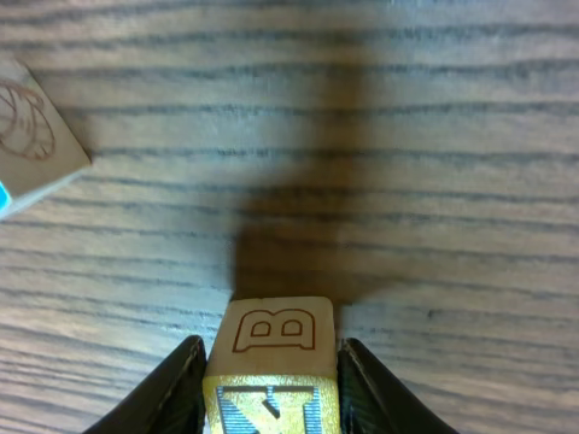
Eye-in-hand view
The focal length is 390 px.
Give the depth of the surface at [419, 370] relative to the camera. Report lengths in millimetres.

Approx. 117 mm.

Give the depth of the surface at [407, 105] relative to the camera. Report lengths in millimetres.

Approx. 91 mm.

Give the depth of the surface at [463, 152] relative to the camera. Report lengths in millimetres.

Approx. 94 mm.

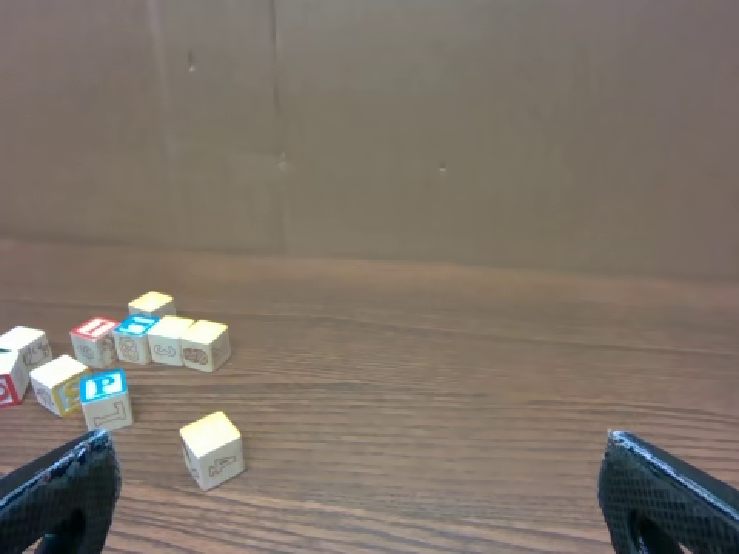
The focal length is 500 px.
Give the depth of the surface at [94, 239] relative to the camera. Report lengths in millimetres.

Approx. 670 mm.

Give the depth of the surface at [467, 208] relative to the camera. Report lengths in millimetres.

Approx. 591 mm.

Give the depth of the surface at [248, 333] relative to the camera. Report lengths in millimetres.

Approx. 476 mm.

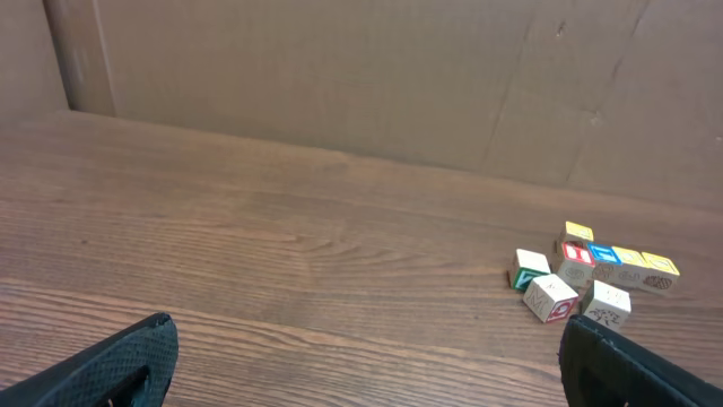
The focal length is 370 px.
Give the depth of the surface at [177, 173] relative to the camera. Report lengths in millimetres.

Approx. 489 mm.

Give the depth of the surface at [149, 253] relative to the camera. Report lengths in millimetres.

Approx. 351 mm.

Give the depth of the surface at [469, 311] relative to the camera. Report lengths in millimetres.

Approx. 341 mm.

